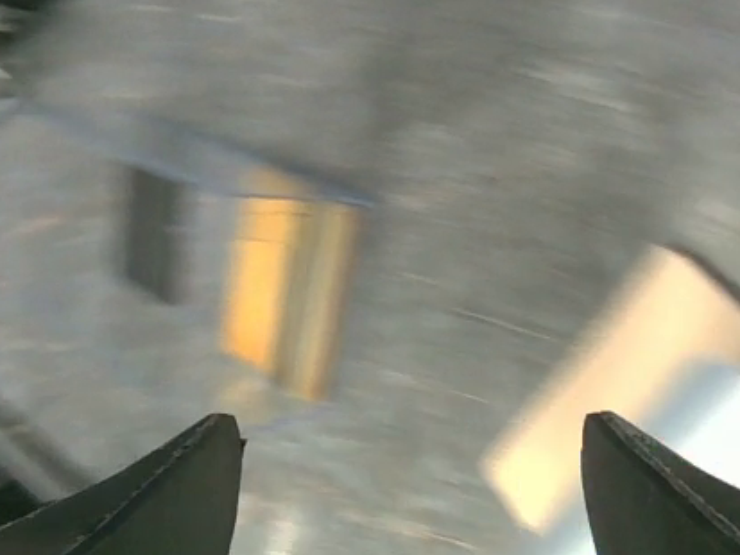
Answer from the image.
<question>Is the surface at x=120, y=512 nearer the camera than the surface at x=248, y=521, or is it the reverse?</question>
<answer>surface at x=120, y=512</answer>
<question>what is distance of the surface at x=269, y=376 to the camera
(in centimeters) Round it. Leave out the unit.</question>
<answer>36</answer>
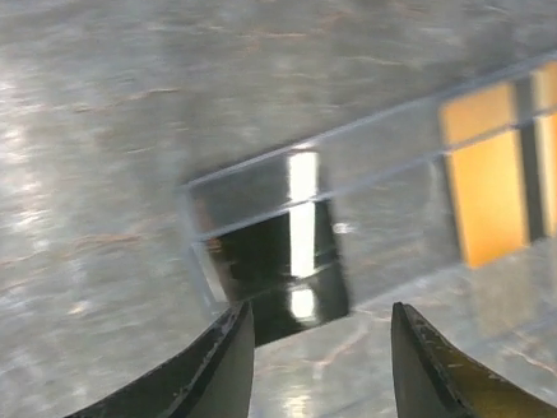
<question>Is the surface at x=140, y=252 nearer the camera than the surface at x=552, y=372, or is it the reverse?</question>
<answer>surface at x=140, y=252</answer>
<question>what is distance of the surface at x=124, y=394 to the camera
(in centimeters) Round it. Leave out the unit.</question>
<answer>9</answer>
